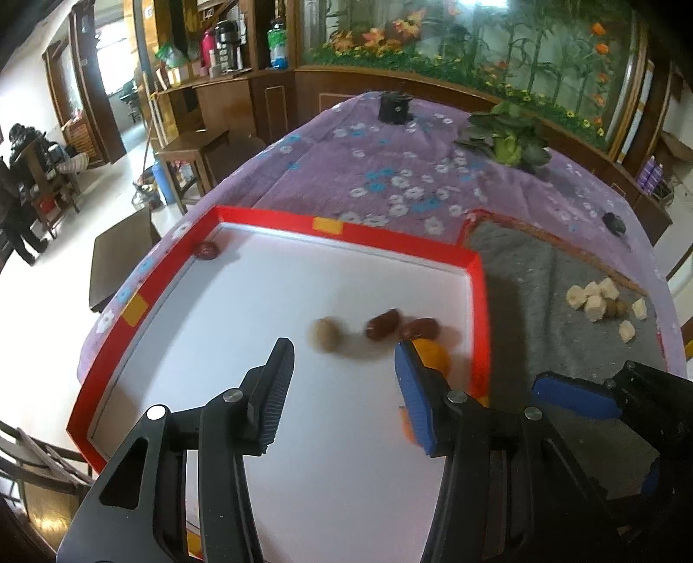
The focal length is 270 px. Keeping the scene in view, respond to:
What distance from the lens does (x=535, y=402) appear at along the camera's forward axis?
14.9 cm

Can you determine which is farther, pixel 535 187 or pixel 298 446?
pixel 535 187

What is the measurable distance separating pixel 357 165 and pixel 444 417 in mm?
334

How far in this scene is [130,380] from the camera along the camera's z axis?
14.6cm

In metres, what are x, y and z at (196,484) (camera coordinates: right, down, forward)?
(-0.092, 0.127, 0.112)

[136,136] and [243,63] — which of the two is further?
[136,136]

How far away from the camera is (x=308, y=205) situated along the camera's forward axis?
284 mm

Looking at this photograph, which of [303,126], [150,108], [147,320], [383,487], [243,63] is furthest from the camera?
[150,108]

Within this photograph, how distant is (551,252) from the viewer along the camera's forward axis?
0.240 metres

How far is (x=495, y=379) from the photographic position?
0.537 feet

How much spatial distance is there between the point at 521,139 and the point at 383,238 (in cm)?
34.5

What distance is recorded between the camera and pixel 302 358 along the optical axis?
0.558 feet

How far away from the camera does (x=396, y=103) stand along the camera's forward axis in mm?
413

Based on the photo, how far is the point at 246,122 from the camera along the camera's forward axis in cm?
120.7

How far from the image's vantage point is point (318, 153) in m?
0.355

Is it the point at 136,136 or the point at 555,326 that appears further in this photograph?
the point at 136,136

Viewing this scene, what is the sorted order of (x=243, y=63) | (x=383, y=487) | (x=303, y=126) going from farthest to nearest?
(x=243, y=63) → (x=303, y=126) → (x=383, y=487)

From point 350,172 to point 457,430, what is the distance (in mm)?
323

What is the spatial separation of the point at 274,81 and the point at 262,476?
151.9 centimetres

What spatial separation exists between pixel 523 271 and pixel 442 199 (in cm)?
13.1

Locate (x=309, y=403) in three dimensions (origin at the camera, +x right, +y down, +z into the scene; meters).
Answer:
(-0.021, 0.074, 0.151)

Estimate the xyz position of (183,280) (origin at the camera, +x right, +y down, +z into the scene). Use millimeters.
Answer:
(-143, -2, 208)

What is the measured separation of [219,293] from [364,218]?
16.0 centimetres
